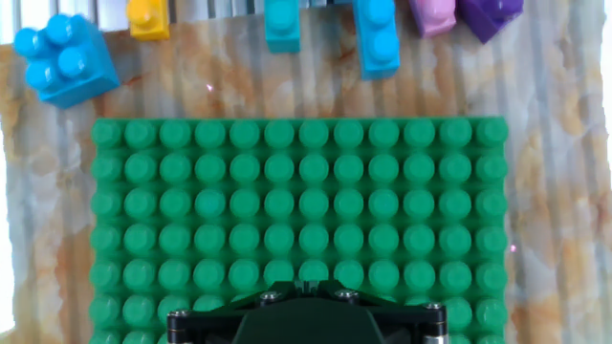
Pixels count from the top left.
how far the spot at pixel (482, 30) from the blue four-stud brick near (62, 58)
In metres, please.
0.389 m
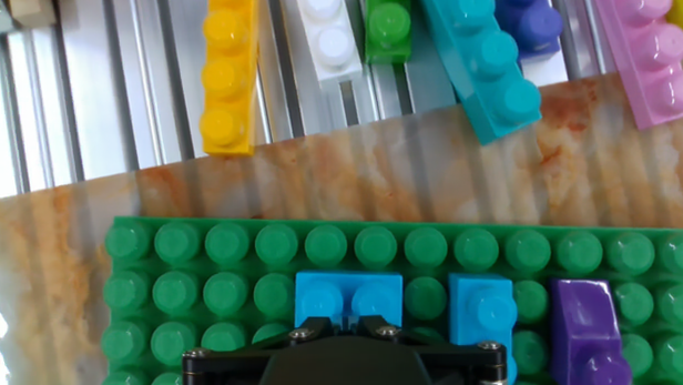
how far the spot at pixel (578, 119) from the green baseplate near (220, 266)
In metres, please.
0.269 m
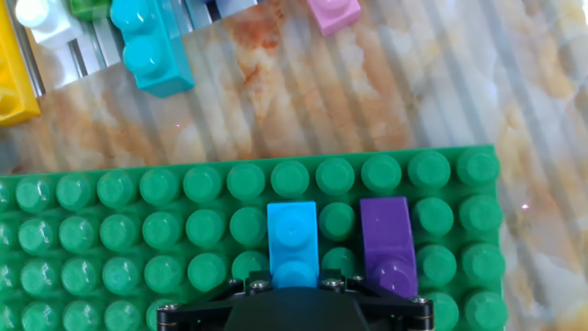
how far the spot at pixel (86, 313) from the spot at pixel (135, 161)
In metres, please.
0.144 m
